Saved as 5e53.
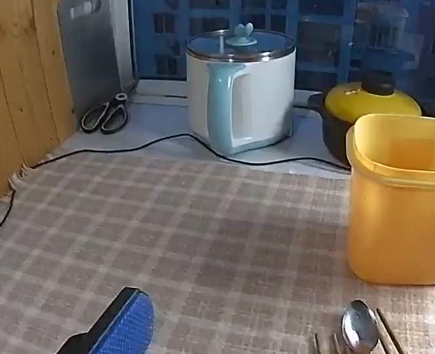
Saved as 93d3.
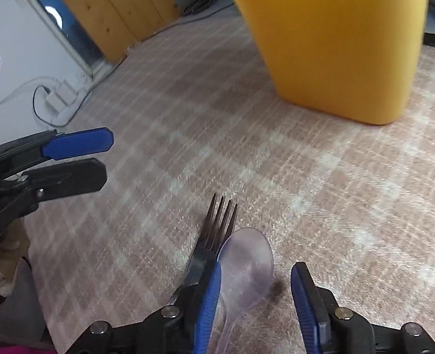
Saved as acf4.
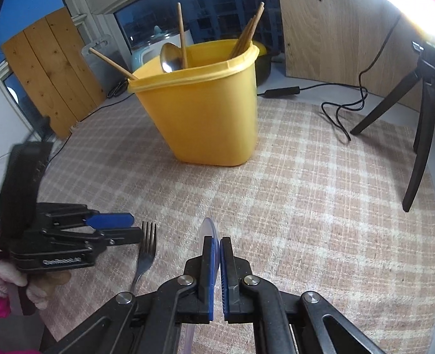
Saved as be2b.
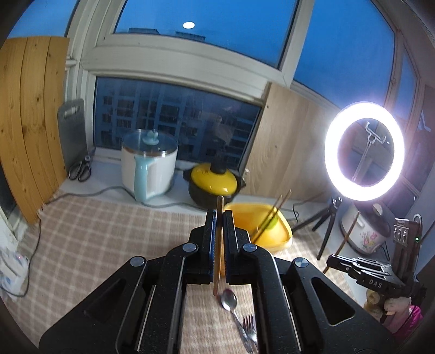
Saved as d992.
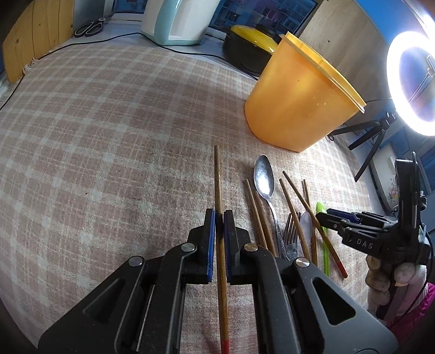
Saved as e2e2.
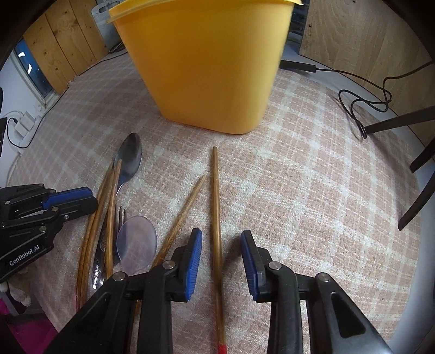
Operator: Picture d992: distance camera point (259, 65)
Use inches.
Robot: 12.1 inches.
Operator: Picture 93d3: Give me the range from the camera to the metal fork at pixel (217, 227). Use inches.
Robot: 6.4 inches.
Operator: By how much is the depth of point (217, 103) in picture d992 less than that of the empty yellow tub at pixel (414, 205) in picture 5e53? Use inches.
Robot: 2.8 inches.
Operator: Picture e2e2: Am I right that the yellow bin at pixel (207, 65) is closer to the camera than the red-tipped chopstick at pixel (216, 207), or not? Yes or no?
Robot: Yes.
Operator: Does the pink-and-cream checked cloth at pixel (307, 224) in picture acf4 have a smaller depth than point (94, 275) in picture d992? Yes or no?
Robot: No.
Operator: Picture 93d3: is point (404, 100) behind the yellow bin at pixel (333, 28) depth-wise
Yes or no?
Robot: Yes.
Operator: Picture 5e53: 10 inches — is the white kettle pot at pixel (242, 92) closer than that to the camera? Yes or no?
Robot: No.
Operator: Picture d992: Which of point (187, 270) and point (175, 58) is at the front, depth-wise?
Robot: Point (187, 270).
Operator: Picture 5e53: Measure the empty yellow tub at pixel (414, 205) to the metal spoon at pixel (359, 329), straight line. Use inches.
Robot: 4.7 inches.
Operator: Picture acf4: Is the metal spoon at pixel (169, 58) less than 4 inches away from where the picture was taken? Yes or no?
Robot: No.
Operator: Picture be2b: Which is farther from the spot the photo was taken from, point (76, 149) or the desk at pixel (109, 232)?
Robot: Point (76, 149).
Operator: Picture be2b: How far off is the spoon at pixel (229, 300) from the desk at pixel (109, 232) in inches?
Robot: 12.2 inches.
